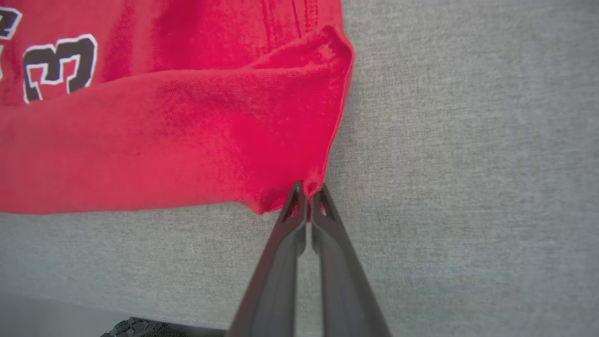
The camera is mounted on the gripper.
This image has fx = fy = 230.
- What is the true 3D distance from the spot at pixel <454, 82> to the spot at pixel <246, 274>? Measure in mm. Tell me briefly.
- Going straight from the spot at pixel <454, 82> to the spot at pixel <246, 274> covers 139 mm.
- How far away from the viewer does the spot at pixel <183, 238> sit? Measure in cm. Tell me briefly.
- Along the camera's viewing axis, the spot at pixel <183, 238> is 13.2 cm out.
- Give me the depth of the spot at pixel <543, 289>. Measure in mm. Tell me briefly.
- From the lens, the spot at pixel <543, 289> is about 96 mm away.
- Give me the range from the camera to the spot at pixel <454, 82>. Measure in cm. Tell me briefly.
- The spot at pixel <454, 82> lies at roughly 9.8 cm from the camera.
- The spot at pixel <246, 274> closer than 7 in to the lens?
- yes
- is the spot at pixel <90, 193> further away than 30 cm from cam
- no
